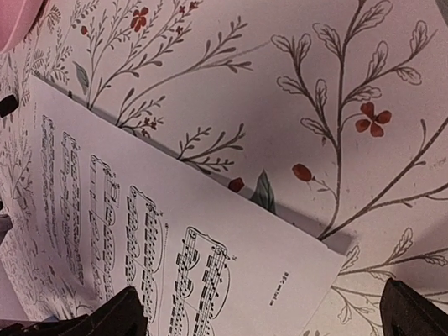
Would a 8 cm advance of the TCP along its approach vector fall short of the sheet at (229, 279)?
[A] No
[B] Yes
A
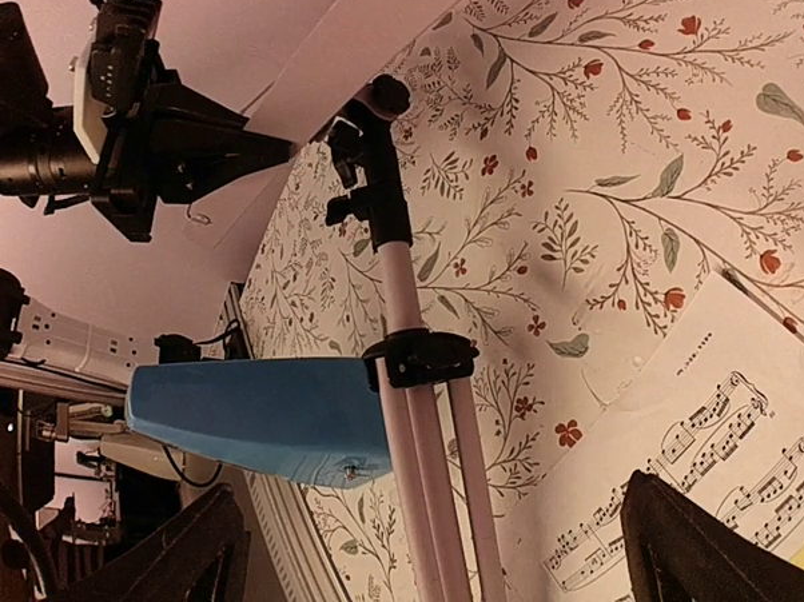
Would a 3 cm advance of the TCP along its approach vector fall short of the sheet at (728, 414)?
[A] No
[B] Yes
B
